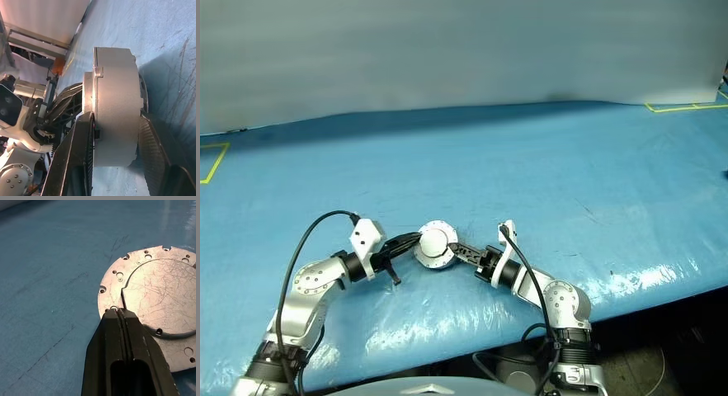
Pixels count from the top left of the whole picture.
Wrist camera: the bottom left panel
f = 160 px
### From the camera's point of view, is pixel [50, 334] or the lid at [169, 298] farther away?
Pixel [50, 334].

### Less than 5.7 centimetres between the lens and pixel [126, 262]? Yes or no?
No.

### When you look at this photo, can you tell me which of the two, pixel [144, 254] or pixel [55, 274], is positioned farther away from the camera that took it?
Pixel [55, 274].

### Going by depth from the camera, is pixel [93, 351] the nearer one relative to pixel [52, 342]? Yes or no?
Yes.

### Depth reading at pixel [97, 231]? Roughly is fine. Don't use digits.
Twenty-six centimetres.

### How far would I have to move to get from the lid at [169, 298] to pixel [93, 351] in a straight line? Roughly is fine. Don't use digits.
Six centimetres.

